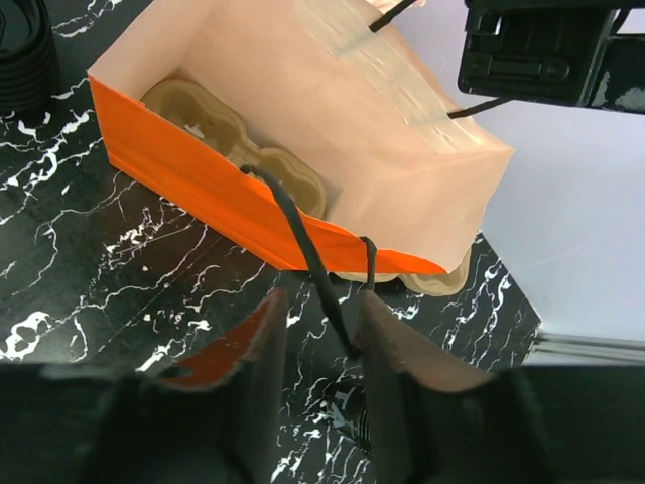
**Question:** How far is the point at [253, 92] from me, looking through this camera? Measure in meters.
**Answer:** The depth is 0.406 meters.

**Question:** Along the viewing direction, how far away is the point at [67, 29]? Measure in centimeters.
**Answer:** That's 38.5 centimeters.

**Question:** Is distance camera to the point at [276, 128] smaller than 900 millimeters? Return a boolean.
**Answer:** True

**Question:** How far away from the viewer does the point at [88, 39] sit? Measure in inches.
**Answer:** It's 15.5 inches away.

